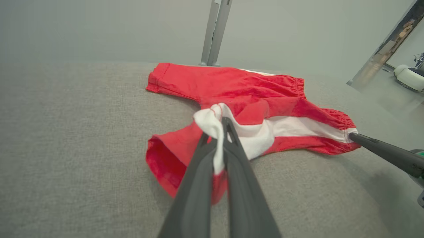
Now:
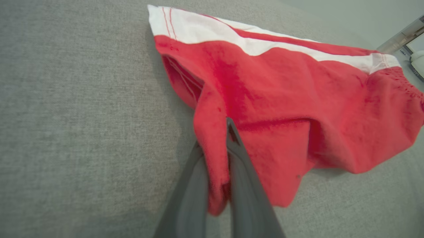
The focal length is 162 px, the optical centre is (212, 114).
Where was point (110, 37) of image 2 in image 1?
[132, 139]
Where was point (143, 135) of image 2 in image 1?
[159, 209]
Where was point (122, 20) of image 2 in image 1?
[138, 125]
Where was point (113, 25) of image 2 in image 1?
[132, 130]
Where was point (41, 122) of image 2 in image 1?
[95, 211]
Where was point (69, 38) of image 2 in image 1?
[106, 147]
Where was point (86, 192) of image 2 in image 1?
out of view
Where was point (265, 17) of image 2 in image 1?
hidden
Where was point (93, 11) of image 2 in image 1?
[119, 122]
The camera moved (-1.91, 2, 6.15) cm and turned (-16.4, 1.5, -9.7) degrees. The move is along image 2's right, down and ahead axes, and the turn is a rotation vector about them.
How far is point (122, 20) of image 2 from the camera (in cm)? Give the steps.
Match in image 1: (138, 125)
Lens distortion: small
With the camera's turn undone = (138, 125) rotated by (16.4, -1.5, 9.7) degrees = (133, 64)
Shift in y = 64 − 20 = 44 px
Pixels from centre = 64 − 114 = -50 px
Depth = (focal length × move down − pixels from centre × move ahead) / shift = (162 × 2 − (-50) × 6.15) / 44 = (324 − (-307.5)) / 44 = 631.5 / 44 = 14.4 cm
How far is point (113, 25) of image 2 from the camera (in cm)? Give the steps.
Match in image 1: (132, 130)
Lens distortion: small
With the camera's turn undone = (132, 130) rotated by (16.4, -1.5, 9.7) degrees = (127, 69)
Shift in y = 69 − 25 = 44 px
Pixels from centre = 69 − 114 = -45 px
Depth = (focal length × move down − pixels from centre × move ahead) / shift = (162 × 2 − (-45) × 6.15) / 44 = (324 − (-276.75)) / 44 = 600.75 / 44 = 13.7 cm
